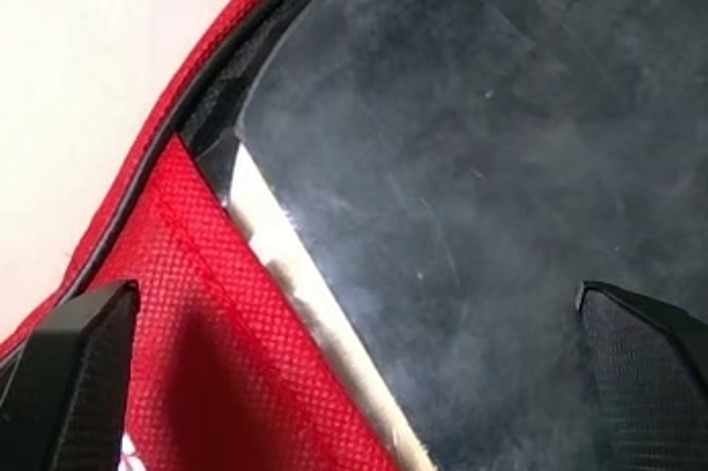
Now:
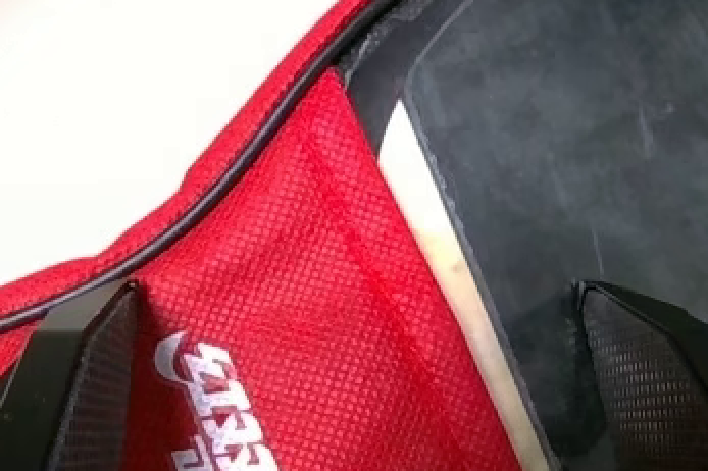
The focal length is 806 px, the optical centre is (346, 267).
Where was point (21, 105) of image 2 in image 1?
out of view
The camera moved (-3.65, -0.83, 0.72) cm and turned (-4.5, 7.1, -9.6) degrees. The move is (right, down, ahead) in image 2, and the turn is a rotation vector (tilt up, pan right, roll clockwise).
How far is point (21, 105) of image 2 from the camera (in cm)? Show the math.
Match in image 1: out of view, so can't triangulate
Depth ≈ 13.6 cm
